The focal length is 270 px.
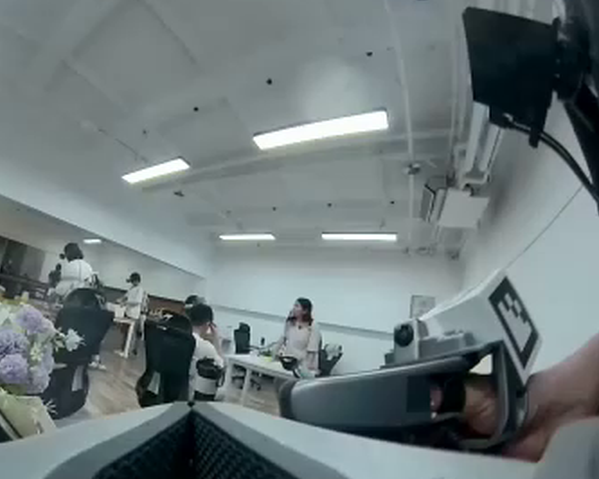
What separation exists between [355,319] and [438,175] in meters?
2.798

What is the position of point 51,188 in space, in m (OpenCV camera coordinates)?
(-3.783, -0.969, 3.087)

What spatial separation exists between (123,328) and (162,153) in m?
3.320

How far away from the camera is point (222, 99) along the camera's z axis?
2.993 meters

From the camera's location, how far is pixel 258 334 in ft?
17.096

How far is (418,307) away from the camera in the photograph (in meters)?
4.987

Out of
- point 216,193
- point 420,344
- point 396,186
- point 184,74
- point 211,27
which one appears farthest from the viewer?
point 216,193

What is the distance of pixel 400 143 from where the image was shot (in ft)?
11.259

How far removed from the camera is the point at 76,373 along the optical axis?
1.071m

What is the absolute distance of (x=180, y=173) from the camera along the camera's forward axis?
13.840 feet

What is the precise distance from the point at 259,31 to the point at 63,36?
209.1cm

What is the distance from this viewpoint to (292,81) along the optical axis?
9.134ft

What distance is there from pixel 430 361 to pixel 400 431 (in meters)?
0.041

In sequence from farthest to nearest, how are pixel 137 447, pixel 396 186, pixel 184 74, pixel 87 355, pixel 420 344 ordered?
1. pixel 396 186
2. pixel 184 74
3. pixel 87 355
4. pixel 420 344
5. pixel 137 447

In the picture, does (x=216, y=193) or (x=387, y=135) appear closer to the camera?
(x=387, y=135)

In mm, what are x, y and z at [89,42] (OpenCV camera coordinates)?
(-1981, -2245, 2006)

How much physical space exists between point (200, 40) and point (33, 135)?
3149mm

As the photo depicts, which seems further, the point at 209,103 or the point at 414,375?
the point at 209,103

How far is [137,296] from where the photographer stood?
4.416 meters

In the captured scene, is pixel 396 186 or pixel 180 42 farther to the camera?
pixel 396 186

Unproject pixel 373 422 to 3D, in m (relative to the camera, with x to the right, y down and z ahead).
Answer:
(0.043, 0.088, 0.125)

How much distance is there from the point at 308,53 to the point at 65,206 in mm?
4066

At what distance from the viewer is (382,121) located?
2291 mm
